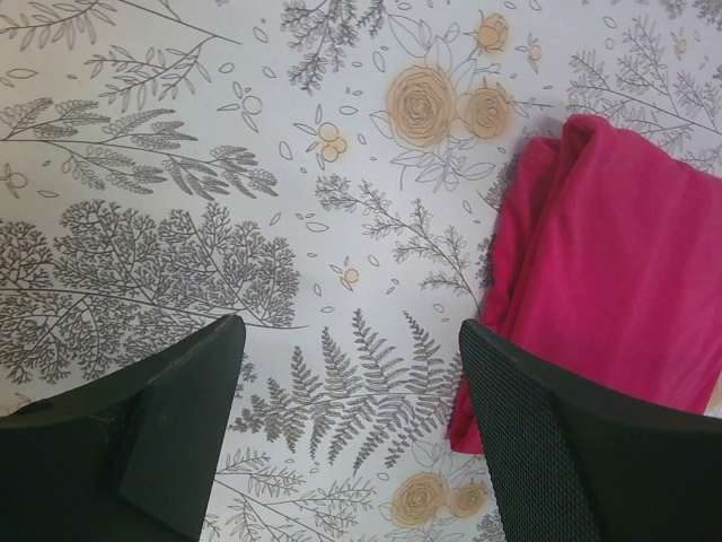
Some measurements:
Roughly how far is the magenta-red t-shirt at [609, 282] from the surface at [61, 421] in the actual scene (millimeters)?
280 mm
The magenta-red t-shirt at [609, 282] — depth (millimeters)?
263 mm
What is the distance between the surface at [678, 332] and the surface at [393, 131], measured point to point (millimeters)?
236 mm
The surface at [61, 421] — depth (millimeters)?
63 mm
